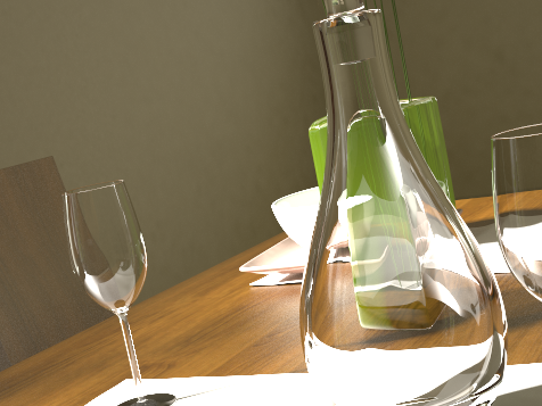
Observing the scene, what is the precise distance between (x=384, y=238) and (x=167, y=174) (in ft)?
15.4

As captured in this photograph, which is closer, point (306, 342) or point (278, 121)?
point (306, 342)

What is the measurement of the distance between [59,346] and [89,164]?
3.50 m

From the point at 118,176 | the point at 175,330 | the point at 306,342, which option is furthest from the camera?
the point at 118,176

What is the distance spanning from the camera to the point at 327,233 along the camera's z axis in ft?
2.40

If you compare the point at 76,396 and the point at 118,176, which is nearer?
the point at 76,396

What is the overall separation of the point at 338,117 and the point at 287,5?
6071 millimetres

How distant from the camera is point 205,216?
560 centimetres

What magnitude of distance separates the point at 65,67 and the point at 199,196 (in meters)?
1.17

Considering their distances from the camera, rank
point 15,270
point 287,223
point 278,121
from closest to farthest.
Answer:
point 287,223
point 15,270
point 278,121

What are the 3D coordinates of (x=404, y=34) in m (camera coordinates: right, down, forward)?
(0.89, -1.12, 6.80)

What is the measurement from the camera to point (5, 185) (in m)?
1.93

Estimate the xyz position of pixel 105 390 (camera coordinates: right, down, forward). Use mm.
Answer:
(-186, 211, 1123)

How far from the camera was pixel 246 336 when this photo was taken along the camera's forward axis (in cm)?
124

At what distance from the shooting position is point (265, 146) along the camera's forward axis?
20.5 feet

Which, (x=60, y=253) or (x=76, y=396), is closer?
(x=76, y=396)

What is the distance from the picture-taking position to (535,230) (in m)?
0.68

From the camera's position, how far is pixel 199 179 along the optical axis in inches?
220

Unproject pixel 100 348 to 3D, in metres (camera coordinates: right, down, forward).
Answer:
(-0.22, 0.19, 1.32)

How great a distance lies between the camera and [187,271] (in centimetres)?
540

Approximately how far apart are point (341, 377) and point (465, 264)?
12cm

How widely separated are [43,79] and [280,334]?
3621 mm

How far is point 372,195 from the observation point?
0.72 meters
